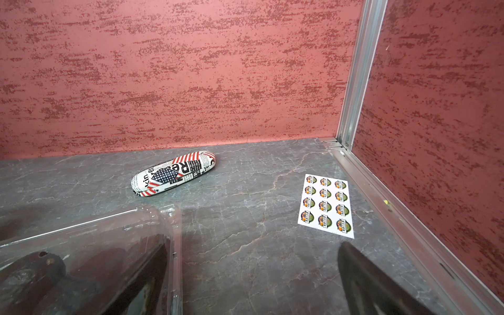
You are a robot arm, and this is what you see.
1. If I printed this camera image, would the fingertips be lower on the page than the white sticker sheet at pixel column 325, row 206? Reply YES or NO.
YES
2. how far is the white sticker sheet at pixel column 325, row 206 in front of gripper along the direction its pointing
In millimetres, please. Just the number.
161
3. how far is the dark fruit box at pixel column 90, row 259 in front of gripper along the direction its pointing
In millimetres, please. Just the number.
89
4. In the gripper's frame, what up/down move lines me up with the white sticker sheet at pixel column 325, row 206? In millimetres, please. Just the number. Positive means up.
-111
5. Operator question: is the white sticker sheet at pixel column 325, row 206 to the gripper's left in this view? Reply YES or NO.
NO
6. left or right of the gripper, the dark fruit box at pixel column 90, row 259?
left
